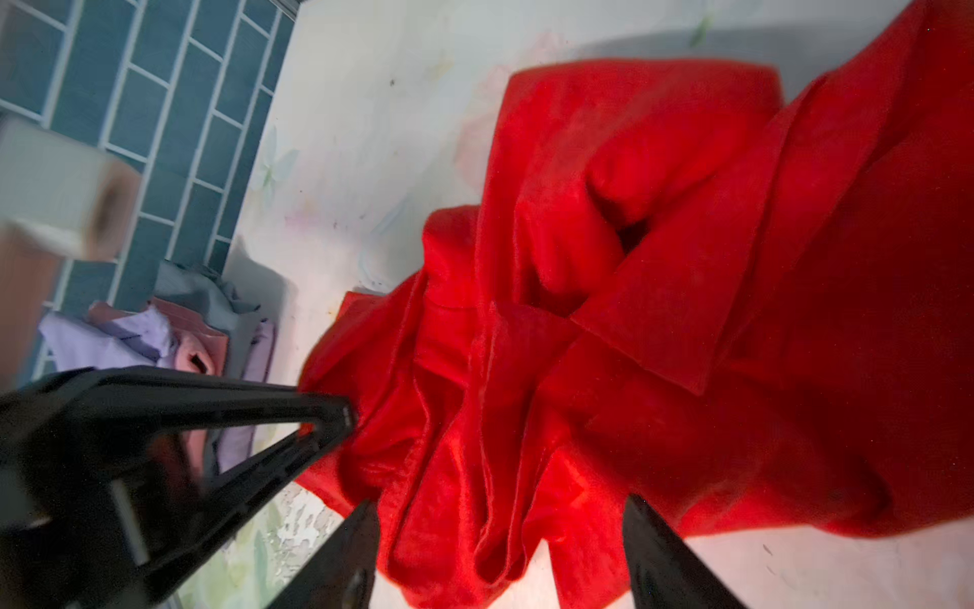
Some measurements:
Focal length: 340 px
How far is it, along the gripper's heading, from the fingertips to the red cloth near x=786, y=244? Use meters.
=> About 0.049m.
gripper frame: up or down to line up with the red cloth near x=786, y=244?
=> Move up.
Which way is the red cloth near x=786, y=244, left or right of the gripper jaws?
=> The answer is right.
